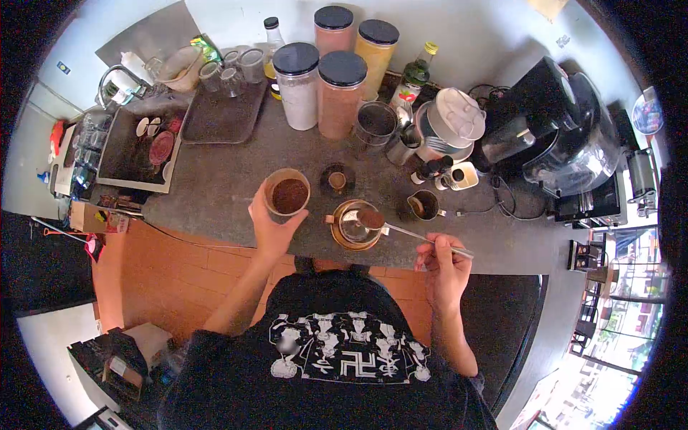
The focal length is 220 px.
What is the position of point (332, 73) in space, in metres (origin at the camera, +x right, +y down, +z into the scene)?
(-0.012, -0.264, 0.337)

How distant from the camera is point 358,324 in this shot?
298 millimetres

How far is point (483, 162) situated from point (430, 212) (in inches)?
11.43

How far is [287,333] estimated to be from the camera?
0.240 meters

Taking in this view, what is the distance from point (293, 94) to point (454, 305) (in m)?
0.492

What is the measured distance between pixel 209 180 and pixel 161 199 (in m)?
0.201

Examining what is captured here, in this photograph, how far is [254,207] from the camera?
41.6cm

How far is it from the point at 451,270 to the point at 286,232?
1.009ft

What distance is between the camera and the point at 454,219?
1.861 ft

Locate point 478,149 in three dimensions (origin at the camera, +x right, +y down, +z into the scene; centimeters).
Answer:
(45.2, -22.4, 58.2)

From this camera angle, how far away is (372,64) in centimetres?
41.1

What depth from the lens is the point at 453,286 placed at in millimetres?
282

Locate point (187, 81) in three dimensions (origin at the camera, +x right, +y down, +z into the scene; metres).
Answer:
(-0.525, -0.475, 0.514)

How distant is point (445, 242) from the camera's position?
0.975ft

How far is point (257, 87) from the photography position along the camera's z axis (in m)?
0.545

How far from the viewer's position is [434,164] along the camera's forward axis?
49.3 cm
